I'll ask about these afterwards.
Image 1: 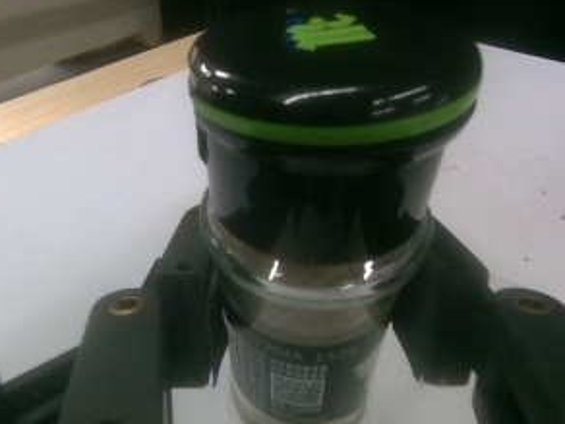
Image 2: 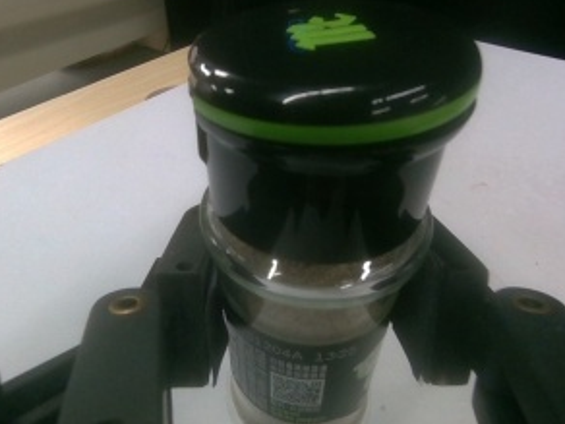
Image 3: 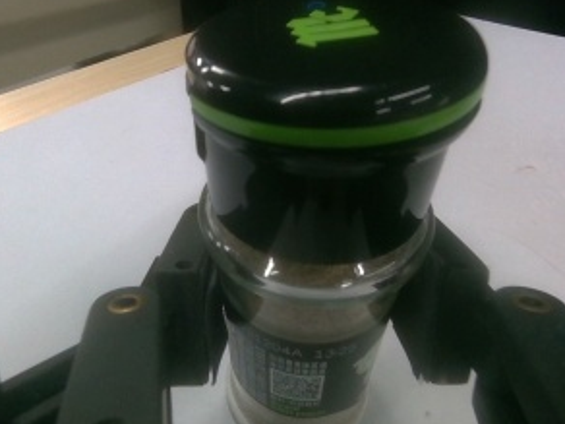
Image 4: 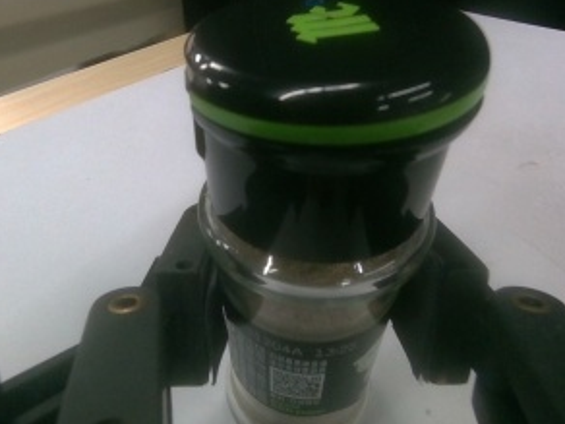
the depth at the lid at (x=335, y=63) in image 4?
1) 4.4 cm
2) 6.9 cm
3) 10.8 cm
1
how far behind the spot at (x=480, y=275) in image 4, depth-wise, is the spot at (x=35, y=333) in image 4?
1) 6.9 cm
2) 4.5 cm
1
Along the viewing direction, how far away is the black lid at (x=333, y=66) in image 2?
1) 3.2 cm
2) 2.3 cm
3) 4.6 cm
3
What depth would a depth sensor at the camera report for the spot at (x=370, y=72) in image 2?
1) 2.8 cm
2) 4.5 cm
2
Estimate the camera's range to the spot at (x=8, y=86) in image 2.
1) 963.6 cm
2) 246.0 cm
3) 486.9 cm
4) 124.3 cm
4
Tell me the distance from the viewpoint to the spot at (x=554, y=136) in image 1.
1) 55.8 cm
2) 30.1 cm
2
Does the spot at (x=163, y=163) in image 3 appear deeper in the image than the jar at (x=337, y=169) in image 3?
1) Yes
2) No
1
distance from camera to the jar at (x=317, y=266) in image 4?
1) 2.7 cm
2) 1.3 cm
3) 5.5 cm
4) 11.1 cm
3
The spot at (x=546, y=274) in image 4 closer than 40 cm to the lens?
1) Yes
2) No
1
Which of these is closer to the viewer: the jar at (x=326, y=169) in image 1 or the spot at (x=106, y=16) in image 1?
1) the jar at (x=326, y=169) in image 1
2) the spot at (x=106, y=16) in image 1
1
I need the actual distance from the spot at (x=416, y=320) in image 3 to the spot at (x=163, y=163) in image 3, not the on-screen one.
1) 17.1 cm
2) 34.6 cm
1
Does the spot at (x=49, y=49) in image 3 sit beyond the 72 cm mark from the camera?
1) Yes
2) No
1
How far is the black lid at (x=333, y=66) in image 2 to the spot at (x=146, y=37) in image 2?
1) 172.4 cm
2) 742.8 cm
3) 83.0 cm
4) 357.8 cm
1
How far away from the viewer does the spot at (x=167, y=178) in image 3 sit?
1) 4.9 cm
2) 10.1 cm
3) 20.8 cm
3
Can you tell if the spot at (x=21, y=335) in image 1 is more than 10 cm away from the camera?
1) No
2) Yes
2
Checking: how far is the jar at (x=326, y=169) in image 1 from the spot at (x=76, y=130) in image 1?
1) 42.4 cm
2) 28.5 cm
2
